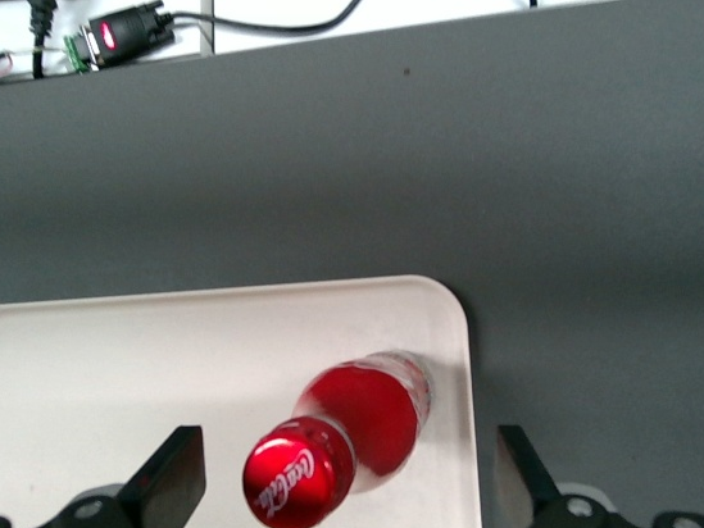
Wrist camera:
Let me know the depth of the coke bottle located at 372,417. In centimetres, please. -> 18.1 cm.
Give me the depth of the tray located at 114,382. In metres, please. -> 0.350 m.
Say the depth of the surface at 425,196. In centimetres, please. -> 32.2 cm.
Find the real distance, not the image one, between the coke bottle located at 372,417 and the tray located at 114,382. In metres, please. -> 0.243 m.
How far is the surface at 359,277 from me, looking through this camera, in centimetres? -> 32.4 cm.
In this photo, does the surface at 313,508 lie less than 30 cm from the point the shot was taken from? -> Yep.
